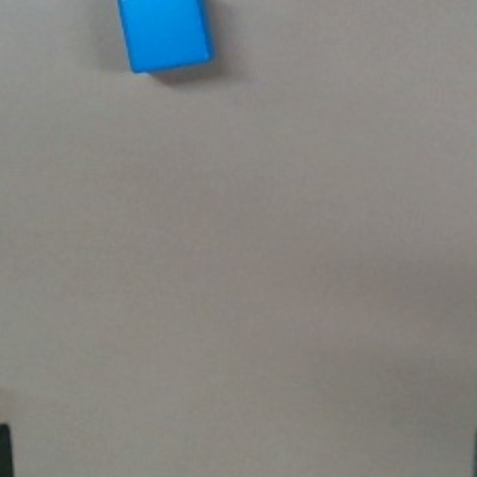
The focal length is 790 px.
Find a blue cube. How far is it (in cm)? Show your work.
Location: (165, 27)
Edge pixels: (122, 37), (212, 21)
Apparent span = √((212 - 122)² + (37 - 21)²) = 91 px
Actual span ≈ 5.6 cm
Distance from the camera = focal length × actual span / apparent span = 790 × 5.6 / 91 = 48.6 cm
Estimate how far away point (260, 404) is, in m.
0.576
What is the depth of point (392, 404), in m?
0.580
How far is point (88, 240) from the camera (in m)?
0.552
